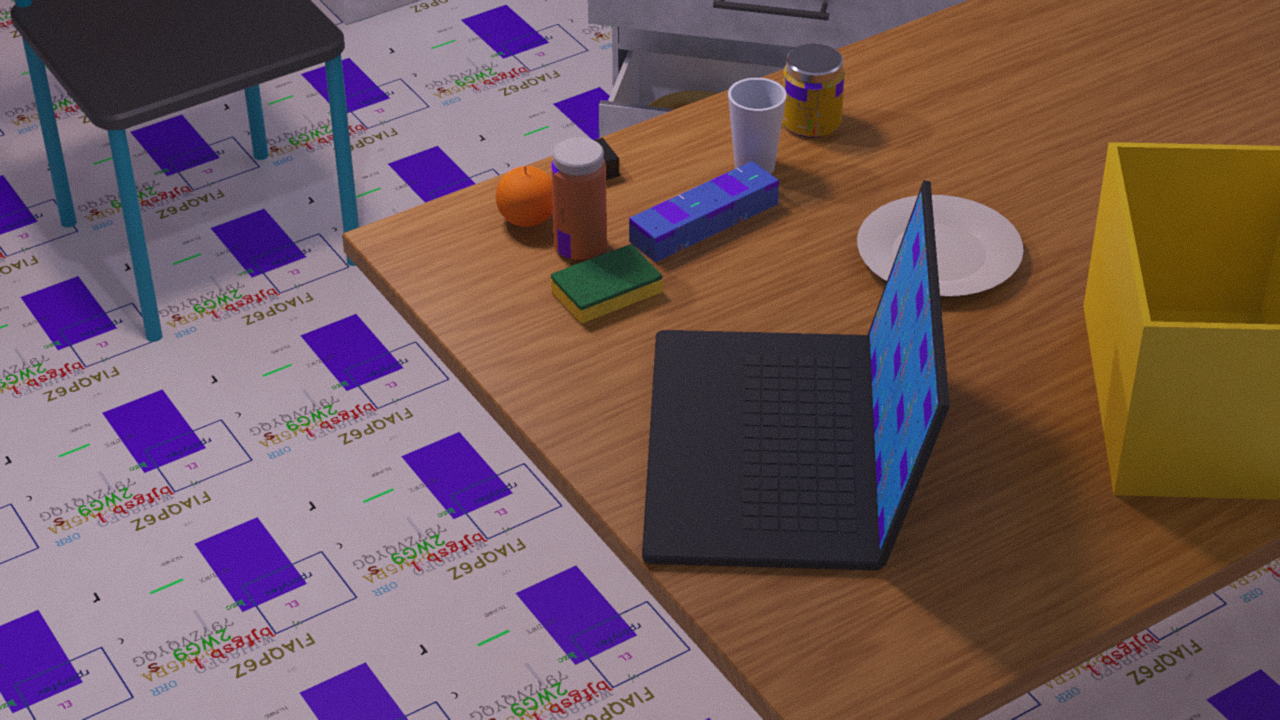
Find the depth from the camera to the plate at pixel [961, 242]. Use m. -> 2.63
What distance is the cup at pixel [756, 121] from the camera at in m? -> 2.67
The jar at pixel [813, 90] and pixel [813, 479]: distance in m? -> 0.61
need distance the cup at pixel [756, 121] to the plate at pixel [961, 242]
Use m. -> 0.27
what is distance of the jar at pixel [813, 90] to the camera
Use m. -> 2.74
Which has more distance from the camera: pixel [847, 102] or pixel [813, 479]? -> pixel [847, 102]
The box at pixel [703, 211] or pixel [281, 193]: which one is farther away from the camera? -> pixel [281, 193]
